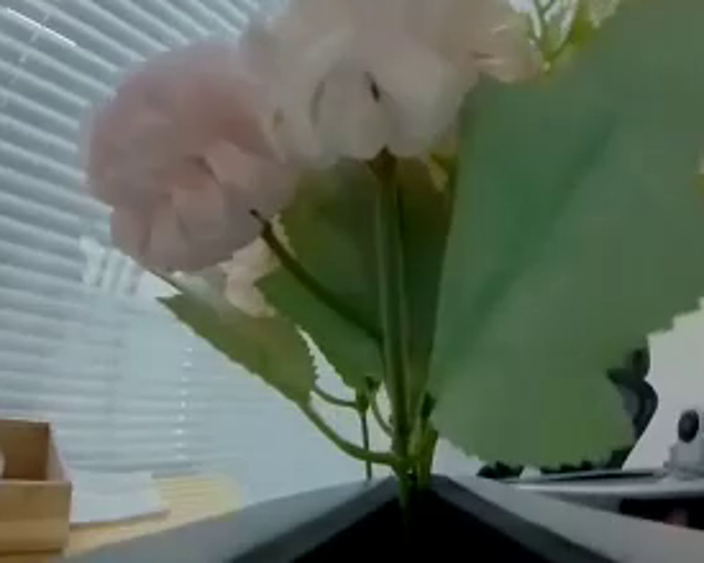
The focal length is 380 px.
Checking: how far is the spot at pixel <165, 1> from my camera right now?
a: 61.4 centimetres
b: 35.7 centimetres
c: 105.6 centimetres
b
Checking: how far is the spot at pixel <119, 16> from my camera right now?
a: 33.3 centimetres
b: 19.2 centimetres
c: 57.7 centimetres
a
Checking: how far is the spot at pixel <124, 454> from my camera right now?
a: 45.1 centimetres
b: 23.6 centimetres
a
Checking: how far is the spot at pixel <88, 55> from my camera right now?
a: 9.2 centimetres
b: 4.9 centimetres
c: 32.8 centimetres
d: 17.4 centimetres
c
